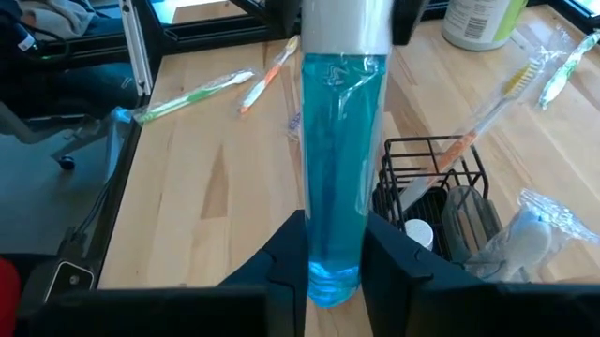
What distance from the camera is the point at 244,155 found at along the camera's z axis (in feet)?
1.30

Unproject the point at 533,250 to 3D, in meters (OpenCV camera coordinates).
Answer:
(0.093, 0.034, 0.122)

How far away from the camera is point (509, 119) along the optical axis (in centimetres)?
40.0

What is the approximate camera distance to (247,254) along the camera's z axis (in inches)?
12.47

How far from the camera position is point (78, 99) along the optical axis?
3.508 ft

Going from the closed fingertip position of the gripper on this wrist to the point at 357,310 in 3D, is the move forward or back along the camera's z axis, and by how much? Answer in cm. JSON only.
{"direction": "forward", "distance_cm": 16.8}

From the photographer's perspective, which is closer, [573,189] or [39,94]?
[573,189]

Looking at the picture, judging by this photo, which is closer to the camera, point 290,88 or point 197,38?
point 290,88

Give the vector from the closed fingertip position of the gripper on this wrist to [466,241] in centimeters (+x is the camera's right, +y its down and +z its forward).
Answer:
(10.7, 3.6, 11.2)

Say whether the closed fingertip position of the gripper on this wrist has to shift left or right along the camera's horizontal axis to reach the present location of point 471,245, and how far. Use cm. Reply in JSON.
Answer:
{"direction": "right", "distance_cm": 10.9}

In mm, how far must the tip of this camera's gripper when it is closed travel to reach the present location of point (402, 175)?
264

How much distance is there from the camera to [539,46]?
0.49 m

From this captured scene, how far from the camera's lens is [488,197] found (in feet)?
1.10

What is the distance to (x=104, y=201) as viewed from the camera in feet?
1.21

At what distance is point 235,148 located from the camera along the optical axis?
1.327ft

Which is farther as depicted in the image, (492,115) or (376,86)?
(492,115)

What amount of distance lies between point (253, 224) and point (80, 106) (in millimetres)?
1113

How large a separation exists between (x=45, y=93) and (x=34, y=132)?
7.29 inches

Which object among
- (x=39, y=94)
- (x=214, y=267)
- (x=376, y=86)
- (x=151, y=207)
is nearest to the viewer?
(x=376, y=86)

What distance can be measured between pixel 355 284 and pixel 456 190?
191 millimetres

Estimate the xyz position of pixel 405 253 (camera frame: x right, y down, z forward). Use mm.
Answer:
(23, 20, 71)

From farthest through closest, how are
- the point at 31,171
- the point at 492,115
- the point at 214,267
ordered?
the point at 31,171, the point at 214,267, the point at 492,115

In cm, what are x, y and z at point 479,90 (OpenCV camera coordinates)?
(25.2, -11.2, 43.7)

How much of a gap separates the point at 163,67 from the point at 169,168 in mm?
234

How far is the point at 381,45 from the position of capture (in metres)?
0.07

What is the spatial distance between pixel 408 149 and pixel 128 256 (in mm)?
347

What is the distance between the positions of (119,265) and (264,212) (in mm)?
162
